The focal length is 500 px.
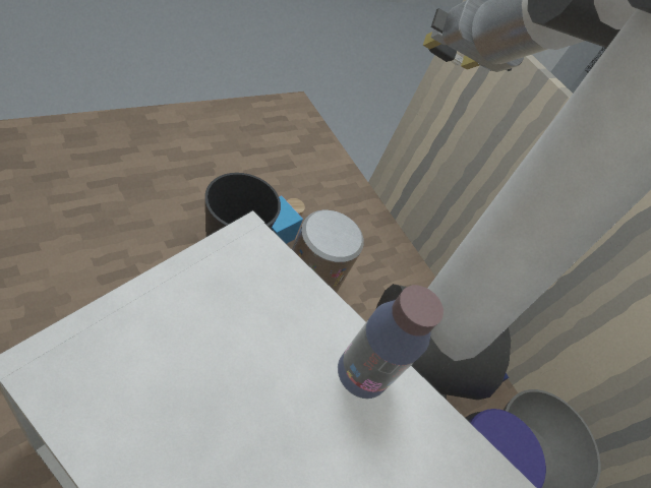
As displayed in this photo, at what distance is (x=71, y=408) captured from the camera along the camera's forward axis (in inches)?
12.57

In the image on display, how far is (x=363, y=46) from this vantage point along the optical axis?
8.978ft

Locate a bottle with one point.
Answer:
(390, 342)

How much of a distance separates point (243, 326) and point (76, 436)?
13.2 cm

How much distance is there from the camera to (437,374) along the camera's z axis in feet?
1.469

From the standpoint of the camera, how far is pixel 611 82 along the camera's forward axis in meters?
0.276

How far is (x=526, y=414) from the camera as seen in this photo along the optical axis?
60.9 cm

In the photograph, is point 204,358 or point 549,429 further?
point 549,429

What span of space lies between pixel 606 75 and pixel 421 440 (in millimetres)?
275

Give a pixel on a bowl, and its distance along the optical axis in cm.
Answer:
(559, 438), 60.0 cm

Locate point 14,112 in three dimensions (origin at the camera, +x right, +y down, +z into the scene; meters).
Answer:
(-1.087, -0.461, 1.747)

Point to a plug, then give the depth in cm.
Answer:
(447, 54), 62.5 cm

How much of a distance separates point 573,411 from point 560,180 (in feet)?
1.292

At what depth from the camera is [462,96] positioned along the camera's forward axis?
984 millimetres

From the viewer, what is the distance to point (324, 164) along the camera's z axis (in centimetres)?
79.6

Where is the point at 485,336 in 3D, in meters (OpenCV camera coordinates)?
(0.134, 0.077, 0.418)

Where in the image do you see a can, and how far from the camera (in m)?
[330,245], 0.551 m

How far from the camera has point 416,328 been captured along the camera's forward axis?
0.310 m

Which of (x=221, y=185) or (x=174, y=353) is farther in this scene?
(x=221, y=185)

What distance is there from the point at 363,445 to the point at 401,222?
90.6cm

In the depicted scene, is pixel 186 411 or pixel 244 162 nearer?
pixel 186 411
